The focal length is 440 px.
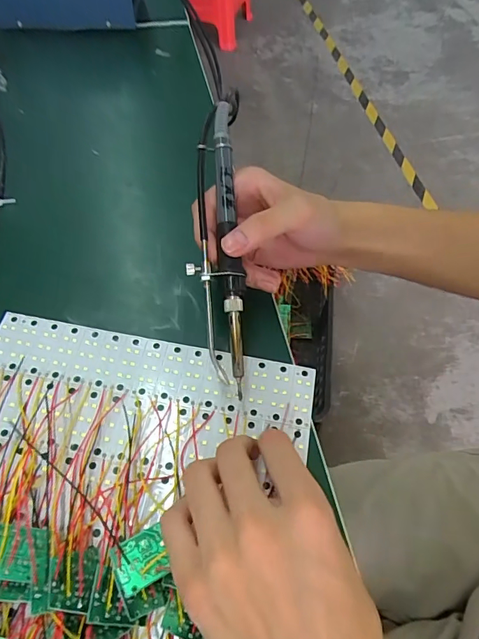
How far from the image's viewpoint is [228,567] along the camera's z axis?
0.621 feet

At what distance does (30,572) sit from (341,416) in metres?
0.920

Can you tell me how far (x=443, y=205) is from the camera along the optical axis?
1.562 meters

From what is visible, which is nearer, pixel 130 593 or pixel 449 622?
pixel 130 593

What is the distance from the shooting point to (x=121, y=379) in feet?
1.026

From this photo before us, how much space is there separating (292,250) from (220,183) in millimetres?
81

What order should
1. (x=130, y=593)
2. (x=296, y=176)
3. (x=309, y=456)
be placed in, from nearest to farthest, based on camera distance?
1. (x=130, y=593)
2. (x=309, y=456)
3. (x=296, y=176)

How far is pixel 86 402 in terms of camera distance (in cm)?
30.3

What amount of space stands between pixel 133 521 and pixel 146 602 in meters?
0.050

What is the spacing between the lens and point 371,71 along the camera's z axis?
1.986 meters

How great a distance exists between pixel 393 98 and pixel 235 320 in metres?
1.975

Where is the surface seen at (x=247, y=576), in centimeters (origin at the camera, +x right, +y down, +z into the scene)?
(0.3, 10.9, 18.6)

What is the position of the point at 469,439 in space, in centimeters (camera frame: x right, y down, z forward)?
(56.2, 29.3, 106.4)

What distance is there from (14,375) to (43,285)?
0.080m

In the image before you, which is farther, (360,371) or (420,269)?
(360,371)

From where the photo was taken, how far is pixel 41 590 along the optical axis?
227mm

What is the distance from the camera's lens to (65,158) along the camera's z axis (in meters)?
0.438

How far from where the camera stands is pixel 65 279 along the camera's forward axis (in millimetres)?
358

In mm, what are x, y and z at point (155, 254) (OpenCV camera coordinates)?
(-73, -56, 379)

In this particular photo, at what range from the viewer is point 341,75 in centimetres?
195.7

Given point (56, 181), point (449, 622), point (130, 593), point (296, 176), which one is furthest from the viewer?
point (296, 176)

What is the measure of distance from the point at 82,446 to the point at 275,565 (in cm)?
15.9

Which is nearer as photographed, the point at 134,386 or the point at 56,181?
the point at 134,386
